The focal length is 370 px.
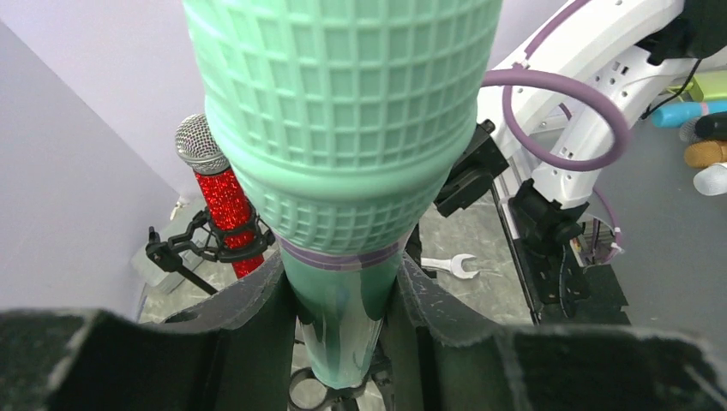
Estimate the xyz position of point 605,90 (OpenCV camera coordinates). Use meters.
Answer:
(0.253, -0.122, 0.381)

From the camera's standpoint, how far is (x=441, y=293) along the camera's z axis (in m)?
0.094

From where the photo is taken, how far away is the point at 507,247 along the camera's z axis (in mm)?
619

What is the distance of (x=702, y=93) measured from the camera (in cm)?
66.3

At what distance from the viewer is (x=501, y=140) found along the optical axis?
0.319 m

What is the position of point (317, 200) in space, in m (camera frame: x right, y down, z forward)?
(-0.008, -0.001, 0.064)

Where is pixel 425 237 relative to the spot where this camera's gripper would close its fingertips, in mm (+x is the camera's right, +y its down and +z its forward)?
(120, 36, 520)

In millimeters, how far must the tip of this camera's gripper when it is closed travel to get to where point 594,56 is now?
285

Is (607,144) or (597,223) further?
(597,223)

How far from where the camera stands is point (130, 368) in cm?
4.2

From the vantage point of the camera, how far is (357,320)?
11.6 cm

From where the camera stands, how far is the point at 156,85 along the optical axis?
66.2 centimetres

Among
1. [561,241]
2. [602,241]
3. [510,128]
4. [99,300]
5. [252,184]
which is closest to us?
[252,184]

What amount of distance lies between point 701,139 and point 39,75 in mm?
1092

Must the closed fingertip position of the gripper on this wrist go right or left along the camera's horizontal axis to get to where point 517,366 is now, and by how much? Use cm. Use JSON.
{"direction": "right", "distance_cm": 2.0}

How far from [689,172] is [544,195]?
34.2cm

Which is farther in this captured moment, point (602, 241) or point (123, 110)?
point (123, 110)

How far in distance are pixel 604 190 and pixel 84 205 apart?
0.921m

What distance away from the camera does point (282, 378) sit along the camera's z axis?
0.340ft

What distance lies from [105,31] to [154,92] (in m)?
0.118

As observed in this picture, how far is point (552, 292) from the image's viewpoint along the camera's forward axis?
552 millimetres

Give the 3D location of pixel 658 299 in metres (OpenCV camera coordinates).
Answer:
(0.417, 0.129, 0.514)

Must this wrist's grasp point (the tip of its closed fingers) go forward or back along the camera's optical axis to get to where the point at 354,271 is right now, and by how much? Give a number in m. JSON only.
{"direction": "back", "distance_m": 0.059}

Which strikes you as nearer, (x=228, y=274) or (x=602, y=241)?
(x=602, y=241)

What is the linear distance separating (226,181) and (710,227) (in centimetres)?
69.1

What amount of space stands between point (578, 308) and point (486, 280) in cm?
13.3

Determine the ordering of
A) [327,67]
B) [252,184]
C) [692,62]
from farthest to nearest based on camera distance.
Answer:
[692,62], [252,184], [327,67]
